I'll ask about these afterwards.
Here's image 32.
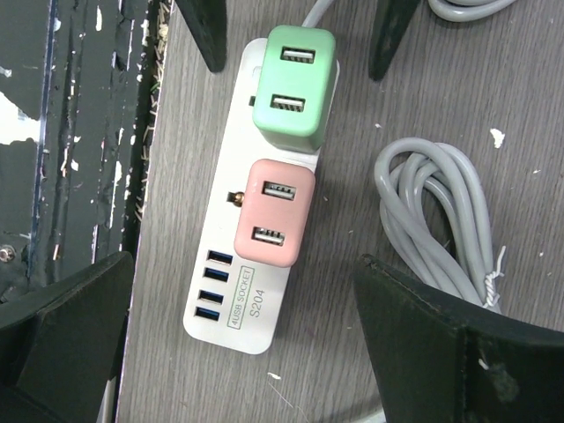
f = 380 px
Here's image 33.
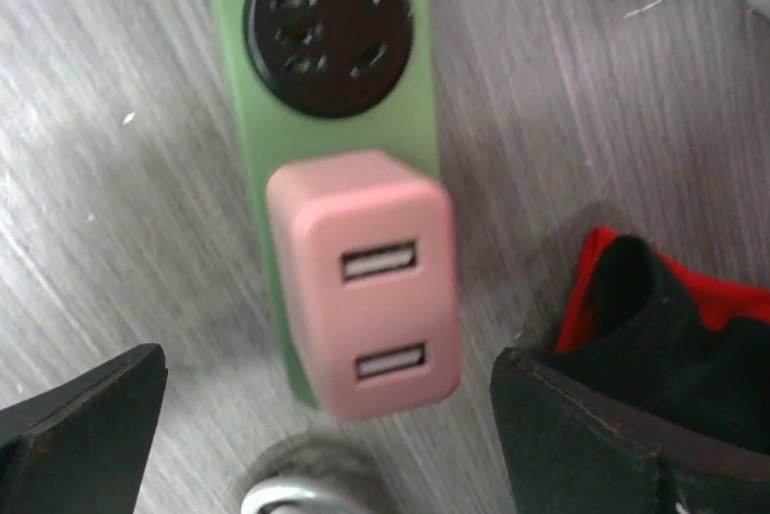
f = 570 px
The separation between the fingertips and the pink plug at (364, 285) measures 66 millimetres.
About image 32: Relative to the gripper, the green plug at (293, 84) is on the right.
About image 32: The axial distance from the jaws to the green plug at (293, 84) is 45 millimetres.
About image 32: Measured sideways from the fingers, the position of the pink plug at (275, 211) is 14 millimetres right.
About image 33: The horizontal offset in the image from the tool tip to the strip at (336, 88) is 4 millimetres right.
